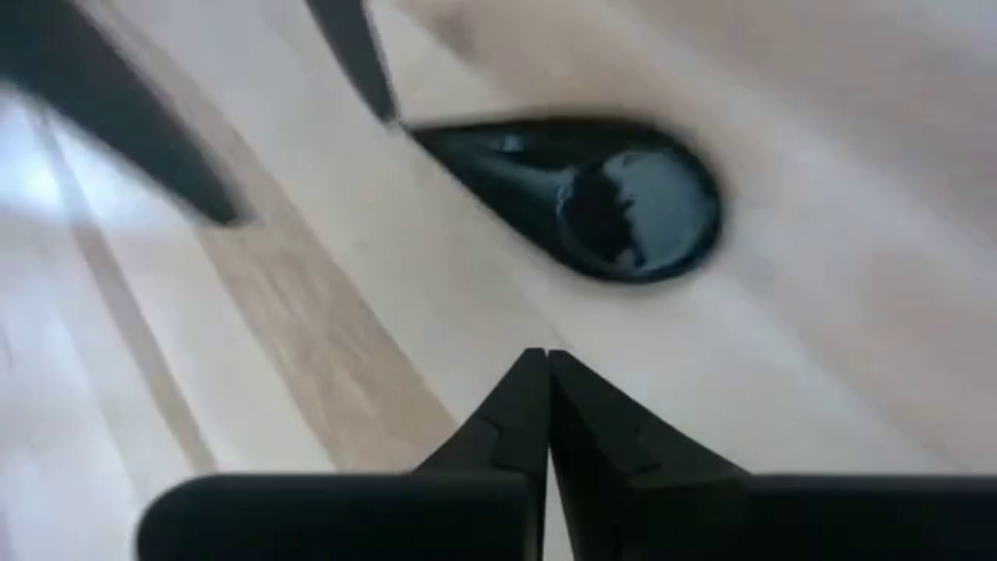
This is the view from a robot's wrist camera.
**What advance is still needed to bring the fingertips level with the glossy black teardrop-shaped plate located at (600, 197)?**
I'd say 6.2 cm.

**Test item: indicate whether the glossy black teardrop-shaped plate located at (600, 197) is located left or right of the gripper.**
That's right.

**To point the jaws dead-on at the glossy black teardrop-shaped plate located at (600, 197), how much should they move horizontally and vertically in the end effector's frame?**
It's 2.0 cm right and 2.5 cm up.

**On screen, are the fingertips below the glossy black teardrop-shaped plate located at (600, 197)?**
Yes.

